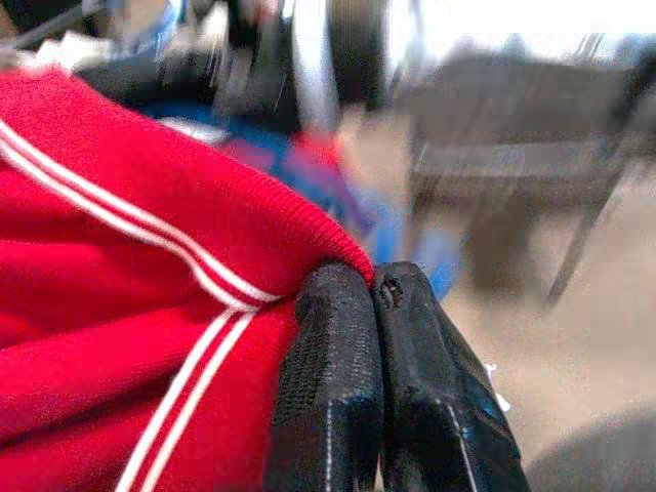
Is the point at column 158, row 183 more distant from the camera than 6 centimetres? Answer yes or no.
yes
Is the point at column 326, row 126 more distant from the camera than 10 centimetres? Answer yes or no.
yes
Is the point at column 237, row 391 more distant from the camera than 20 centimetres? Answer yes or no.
no
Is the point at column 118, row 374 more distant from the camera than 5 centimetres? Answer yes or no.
yes
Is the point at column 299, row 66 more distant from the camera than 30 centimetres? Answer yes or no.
no
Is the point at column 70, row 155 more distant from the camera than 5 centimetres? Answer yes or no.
yes
